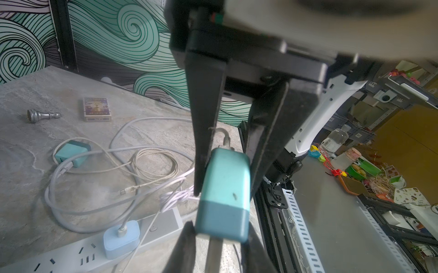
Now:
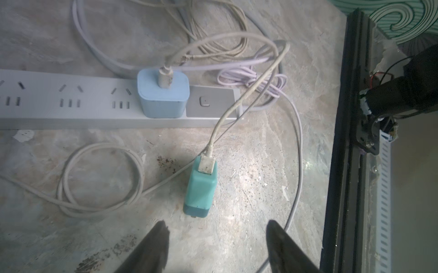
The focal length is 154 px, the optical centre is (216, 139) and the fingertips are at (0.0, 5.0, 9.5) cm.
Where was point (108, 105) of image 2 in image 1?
[76, 264]
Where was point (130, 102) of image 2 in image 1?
[95, 253]
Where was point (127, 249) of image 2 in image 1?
out of view
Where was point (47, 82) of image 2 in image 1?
[23, 269]
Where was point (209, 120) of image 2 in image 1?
[159, 239]
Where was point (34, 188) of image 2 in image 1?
out of view
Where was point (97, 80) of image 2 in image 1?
[66, 247]
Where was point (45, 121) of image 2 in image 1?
out of view
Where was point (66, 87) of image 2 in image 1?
[40, 265]
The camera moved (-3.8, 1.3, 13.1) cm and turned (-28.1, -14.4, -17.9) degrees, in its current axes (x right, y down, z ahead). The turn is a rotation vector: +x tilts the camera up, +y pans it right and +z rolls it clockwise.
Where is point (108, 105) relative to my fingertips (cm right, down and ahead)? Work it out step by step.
In image 1: (76, 264)
Lens distortion: small
With the camera's turn undone = (76, 264) rotated by (28.1, 14.4, 17.9) degrees = (137, 132)
Disparity in x = 137 − 108 = 29 px
Pixels from centre = 137 − 216 = -79 px
Depth = (focal length × move right − pixels from centre × move ahead) / disparity = (154 × (-3.8) − (-79) × 13.1) / 29 = (-585.2 − (-1034.9)) / 29 = 449.7 / 29 = 15.5 cm
Right of the camera ≈ -10.9 cm
Down from the camera ≈ -3.2 cm
Offset = (right, down, depth) − fingertips = (-10.9, -3.2, 15.5) − (0.0, 5.0, 9.5) = (-10.9, -8.2, 6.0) cm
Would the fingertips close on that exact spot? no
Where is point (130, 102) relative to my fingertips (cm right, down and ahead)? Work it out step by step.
In image 1: (95, 253)
Lens distortion: small, but non-square pixels can throw off triangulation
Depth by eye ≈ 16.7 cm
Right of the camera ≈ -9.3 cm
Down from the camera ≈ -3.8 cm
Offset = (right, down, depth) − fingertips = (-9.3, -3.8, 16.7) − (0.0, 5.0, 9.5) = (-9.3, -8.8, 7.2) cm
Would the fingertips close on that exact spot? no
